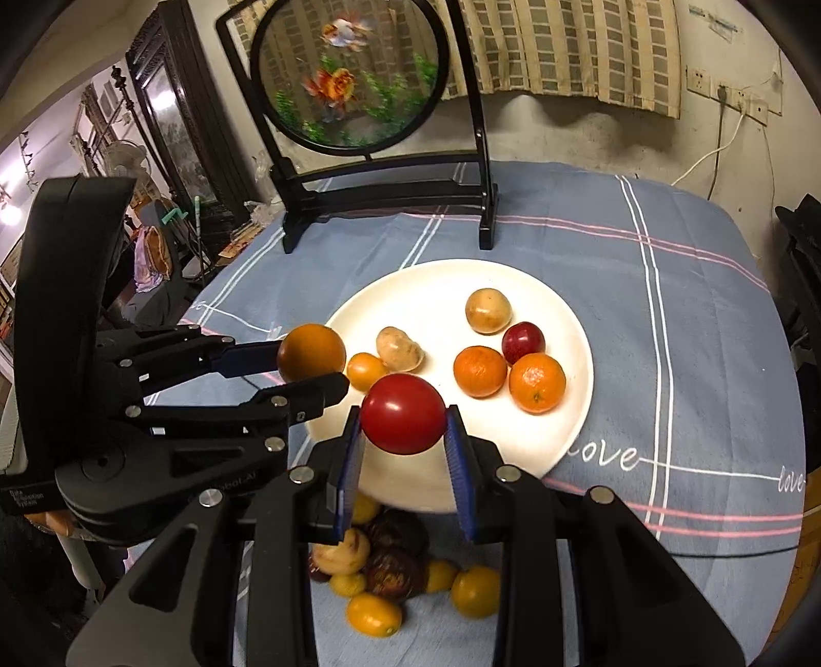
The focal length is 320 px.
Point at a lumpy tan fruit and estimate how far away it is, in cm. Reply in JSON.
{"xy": [399, 350], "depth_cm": 27.0}
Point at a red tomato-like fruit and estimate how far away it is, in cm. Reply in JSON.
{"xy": [403, 413], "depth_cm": 10.2}
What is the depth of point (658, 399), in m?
0.206
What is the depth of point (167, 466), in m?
0.066
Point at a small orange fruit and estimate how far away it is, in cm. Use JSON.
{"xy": [366, 372], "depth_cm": 27.0}
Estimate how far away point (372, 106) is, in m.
0.345
